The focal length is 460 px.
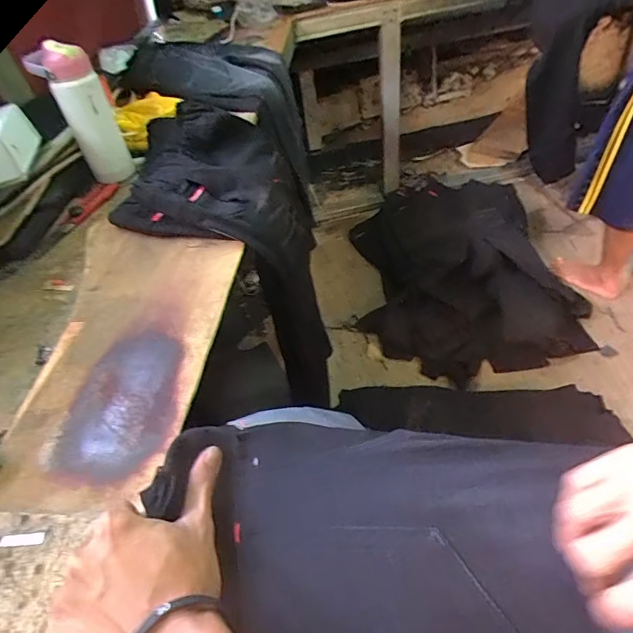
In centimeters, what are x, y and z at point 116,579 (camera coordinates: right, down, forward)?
(-11.7, 15.5, 26.8)

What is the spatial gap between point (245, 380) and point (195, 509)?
3.188ft

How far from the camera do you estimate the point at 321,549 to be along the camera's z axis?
32.1 cm

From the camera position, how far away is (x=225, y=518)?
33.5 centimetres

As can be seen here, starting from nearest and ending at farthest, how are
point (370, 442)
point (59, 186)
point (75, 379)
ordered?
point (370, 442), point (75, 379), point (59, 186)

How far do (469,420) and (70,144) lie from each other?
1071mm

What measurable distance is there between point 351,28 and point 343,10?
9.9cm

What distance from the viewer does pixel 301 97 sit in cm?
208.9

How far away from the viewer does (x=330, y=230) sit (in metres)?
2.03

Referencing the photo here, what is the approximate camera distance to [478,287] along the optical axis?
150.5 centimetres

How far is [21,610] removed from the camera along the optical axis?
1.055ft

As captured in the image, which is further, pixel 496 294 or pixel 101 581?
pixel 496 294

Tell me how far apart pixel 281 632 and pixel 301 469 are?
109mm

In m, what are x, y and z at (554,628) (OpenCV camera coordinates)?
(0.145, 0.190, 0.279)

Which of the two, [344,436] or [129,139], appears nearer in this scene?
[344,436]

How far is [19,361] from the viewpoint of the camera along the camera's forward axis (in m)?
0.53

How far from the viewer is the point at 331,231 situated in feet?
6.65

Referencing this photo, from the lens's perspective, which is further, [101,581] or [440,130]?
[440,130]

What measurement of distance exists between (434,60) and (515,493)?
7.861 ft

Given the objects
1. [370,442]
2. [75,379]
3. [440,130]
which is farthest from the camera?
[440,130]

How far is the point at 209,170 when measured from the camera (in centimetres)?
69.9

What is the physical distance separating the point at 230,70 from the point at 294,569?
1090mm

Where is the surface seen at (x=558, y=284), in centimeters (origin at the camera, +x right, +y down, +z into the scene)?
(80.0, -10.7, 150.9)
